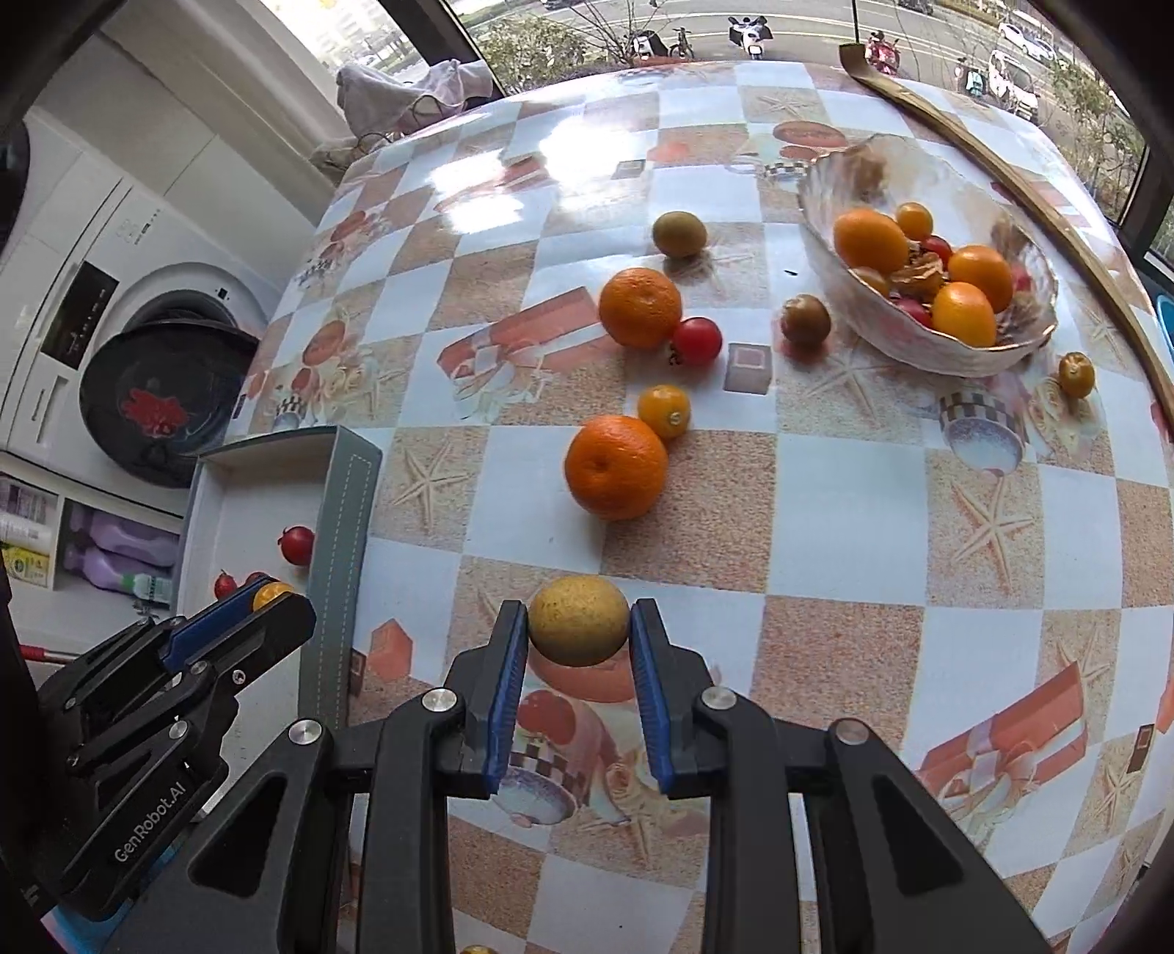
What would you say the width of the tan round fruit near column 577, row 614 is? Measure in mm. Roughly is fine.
25 millimeters.
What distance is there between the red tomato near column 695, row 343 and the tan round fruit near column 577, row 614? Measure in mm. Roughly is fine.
121 millimeters.
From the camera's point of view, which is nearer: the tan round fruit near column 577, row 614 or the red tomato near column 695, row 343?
The tan round fruit.
